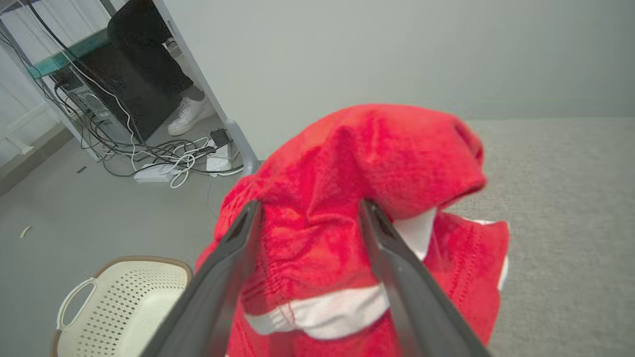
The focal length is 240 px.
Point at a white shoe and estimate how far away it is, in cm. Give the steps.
Position in the image: (190, 109)
Edges: (179, 104), (195, 124)
Size in pixels = sqrt((195 - 179)^2 + (124 - 104)^2) = 26 px
True size ≈ 13.5 cm
Depth = focal length * true size / size in pixels = 240 * 13.5 / 26 = 124.6 cm
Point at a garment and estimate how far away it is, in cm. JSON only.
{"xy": [140, 33], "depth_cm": 88.5}
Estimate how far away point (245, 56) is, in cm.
54.1
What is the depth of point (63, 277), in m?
0.71
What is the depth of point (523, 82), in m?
0.45
